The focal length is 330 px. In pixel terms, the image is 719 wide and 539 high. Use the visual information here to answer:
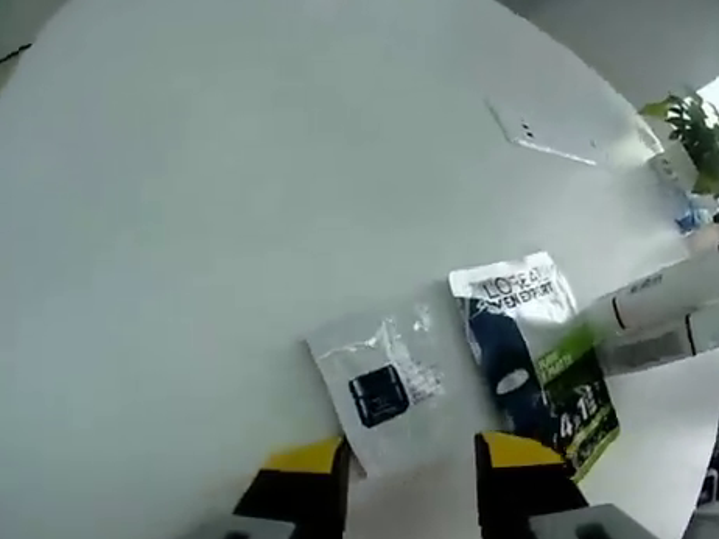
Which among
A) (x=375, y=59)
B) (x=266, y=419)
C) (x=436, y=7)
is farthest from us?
(x=436, y=7)

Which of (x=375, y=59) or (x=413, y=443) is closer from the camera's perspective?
(x=413, y=443)

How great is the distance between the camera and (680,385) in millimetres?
295

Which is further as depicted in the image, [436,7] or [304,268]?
[436,7]

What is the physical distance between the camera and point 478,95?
0.271 metres

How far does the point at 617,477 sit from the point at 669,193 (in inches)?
33.76

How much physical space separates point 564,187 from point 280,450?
1.076 ft

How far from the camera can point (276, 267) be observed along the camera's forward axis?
0.444 ft

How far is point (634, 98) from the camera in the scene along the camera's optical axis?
146.2 centimetres

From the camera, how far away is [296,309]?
132 millimetres

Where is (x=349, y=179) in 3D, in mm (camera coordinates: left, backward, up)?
(6, -167, 46)

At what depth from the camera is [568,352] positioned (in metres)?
0.175

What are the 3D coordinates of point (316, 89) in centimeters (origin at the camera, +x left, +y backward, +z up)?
(3.0, -18.4, 11.3)

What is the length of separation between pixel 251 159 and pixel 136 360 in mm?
103

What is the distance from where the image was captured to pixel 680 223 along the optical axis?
0.541 m

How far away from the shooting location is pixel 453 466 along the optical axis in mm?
130

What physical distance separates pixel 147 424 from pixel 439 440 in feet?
0.409

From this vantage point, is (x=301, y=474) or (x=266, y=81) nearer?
(x=301, y=474)

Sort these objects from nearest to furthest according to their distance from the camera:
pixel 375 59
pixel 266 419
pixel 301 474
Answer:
1. pixel 301 474
2. pixel 266 419
3. pixel 375 59

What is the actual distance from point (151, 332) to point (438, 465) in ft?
0.438

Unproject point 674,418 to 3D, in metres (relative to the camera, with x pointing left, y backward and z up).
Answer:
(-0.420, -0.254, -0.200)

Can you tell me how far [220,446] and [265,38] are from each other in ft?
0.802

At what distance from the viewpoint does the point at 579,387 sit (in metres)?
0.168
